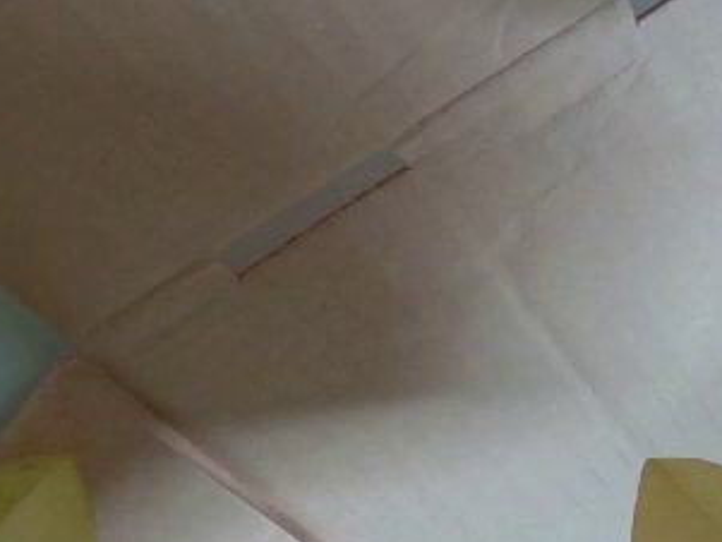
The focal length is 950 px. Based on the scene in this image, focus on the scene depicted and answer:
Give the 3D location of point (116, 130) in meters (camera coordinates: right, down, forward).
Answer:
(-0.022, -0.013, 0.085)

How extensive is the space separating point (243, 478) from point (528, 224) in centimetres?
4.4

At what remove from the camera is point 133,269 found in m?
0.094

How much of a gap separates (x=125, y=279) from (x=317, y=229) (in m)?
0.020

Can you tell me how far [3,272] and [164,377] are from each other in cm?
2.1

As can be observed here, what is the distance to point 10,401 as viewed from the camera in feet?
0.320

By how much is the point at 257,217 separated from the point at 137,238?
0.012m

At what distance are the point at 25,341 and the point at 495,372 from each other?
55 millimetres

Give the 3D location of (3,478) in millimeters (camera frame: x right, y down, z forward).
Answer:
(-32, 18, 86)

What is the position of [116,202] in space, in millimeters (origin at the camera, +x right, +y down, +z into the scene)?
(-23, -7, 90)

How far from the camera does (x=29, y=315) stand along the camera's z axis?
98mm

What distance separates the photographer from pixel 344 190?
0.336 feet

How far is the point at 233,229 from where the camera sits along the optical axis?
9.6 centimetres

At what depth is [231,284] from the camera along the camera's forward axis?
99 millimetres

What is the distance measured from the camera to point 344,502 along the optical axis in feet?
0.391

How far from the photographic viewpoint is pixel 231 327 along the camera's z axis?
0.102m

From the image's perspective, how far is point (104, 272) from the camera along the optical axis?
0.093 m
